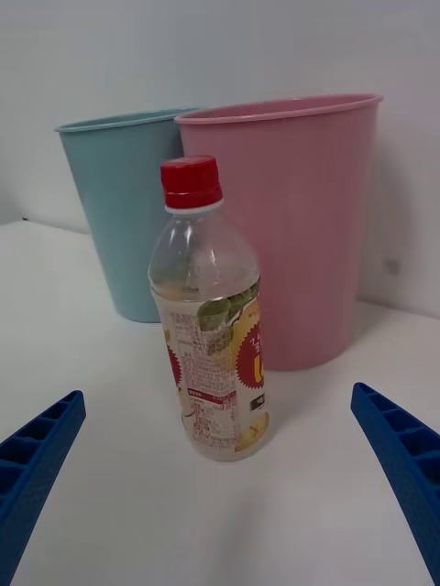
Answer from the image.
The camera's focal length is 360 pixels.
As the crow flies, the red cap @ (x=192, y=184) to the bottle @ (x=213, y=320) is 7.4 cm.
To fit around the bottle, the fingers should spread 6.0 cm.
